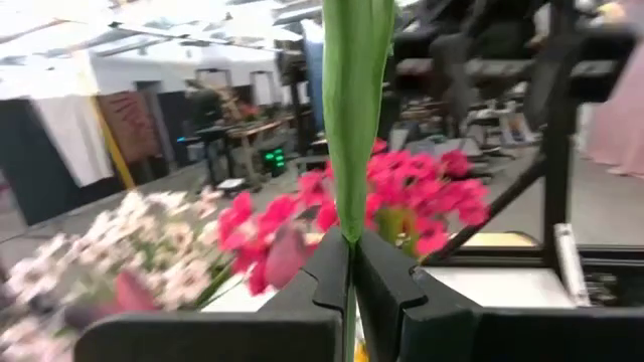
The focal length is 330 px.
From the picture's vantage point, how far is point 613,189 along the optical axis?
2.874 meters

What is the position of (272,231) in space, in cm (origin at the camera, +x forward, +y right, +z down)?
(27.8, -4.5, 4.0)

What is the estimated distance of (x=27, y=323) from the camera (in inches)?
10.90

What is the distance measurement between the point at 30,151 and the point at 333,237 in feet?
16.978

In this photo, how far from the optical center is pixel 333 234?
92mm

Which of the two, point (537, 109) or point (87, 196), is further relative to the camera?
point (87, 196)

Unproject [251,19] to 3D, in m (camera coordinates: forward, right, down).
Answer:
(4.946, -1.123, -2.512)

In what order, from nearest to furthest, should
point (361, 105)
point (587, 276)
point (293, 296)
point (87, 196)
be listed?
point (293, 296) < point (361, 105) < point (587, 276) < point (87, 196)

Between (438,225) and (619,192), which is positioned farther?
(619,192)

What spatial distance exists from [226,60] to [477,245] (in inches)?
197.37

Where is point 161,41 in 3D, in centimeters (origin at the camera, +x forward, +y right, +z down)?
(463.2, -233.6, -204.2)

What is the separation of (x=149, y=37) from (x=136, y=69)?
0.488m

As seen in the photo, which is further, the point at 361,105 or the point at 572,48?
the point at 572,48

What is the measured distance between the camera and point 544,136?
597 mm

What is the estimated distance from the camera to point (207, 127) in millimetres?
4082

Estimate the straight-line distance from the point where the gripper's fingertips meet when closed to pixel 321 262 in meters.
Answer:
0.037

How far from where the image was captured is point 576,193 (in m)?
2.902

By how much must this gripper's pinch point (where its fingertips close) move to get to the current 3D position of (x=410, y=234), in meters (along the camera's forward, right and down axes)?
(0.174, 0.064, 0.025)

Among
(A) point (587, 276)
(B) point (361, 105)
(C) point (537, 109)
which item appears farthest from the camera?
(A) point (587, 276)

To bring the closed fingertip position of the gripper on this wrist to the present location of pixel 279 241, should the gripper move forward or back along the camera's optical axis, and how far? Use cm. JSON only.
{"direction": "forward", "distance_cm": 15.3}

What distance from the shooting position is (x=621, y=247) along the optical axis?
667 mm

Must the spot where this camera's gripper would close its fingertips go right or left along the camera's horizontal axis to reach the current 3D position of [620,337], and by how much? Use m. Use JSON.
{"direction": "right", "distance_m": 0.022}

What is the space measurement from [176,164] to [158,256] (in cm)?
506.5

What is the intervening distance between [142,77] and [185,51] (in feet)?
2.363

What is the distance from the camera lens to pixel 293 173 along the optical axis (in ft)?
15.189

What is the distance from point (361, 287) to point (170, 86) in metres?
5.416

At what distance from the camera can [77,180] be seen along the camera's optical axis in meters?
4.266
